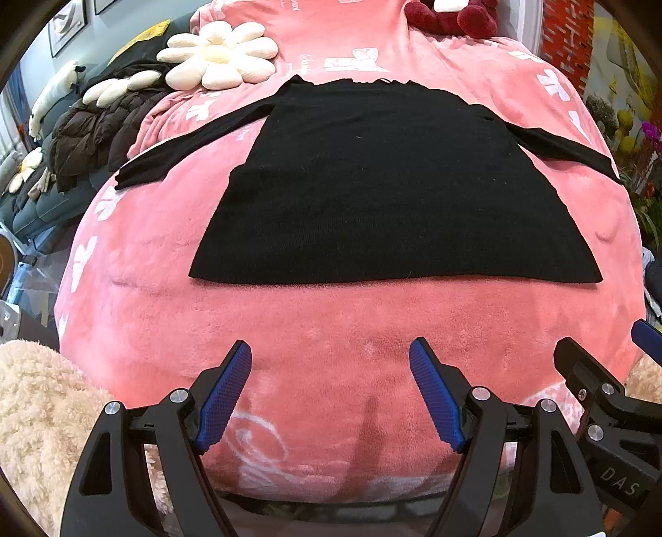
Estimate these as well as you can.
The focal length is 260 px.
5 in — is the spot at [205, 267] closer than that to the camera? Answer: No
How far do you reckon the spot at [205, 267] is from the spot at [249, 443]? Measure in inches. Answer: 5.7 in
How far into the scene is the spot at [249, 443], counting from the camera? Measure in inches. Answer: 5.6 in
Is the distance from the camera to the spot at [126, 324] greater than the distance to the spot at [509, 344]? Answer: Yes
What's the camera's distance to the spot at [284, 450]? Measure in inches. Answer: 5.5 in
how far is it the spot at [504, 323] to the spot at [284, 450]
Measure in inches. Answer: 7.4 in
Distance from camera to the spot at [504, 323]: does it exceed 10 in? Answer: No
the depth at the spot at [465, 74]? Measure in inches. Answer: 21.3 in
